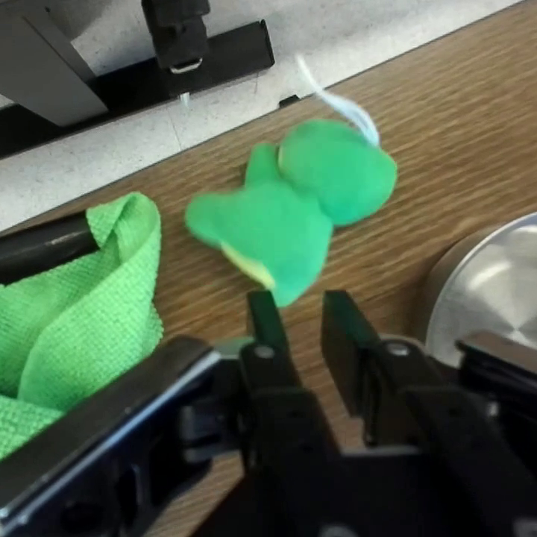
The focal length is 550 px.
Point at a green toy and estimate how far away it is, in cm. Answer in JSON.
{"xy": [322, 177], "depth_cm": 19.3}
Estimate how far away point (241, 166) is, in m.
0.21
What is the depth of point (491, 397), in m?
0.11
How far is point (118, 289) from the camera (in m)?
0.19
